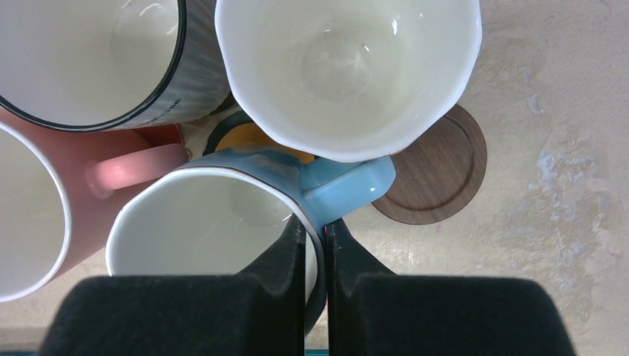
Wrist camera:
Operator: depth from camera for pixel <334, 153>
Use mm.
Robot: 104 mm
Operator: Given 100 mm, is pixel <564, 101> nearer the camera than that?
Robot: no
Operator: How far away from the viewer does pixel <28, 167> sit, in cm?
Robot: 16.8 cm
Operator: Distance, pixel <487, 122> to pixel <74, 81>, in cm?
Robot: 24.3 cm
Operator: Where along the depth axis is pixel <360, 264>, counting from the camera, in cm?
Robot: 8.5 cm
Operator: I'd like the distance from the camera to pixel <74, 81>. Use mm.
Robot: 147 mm
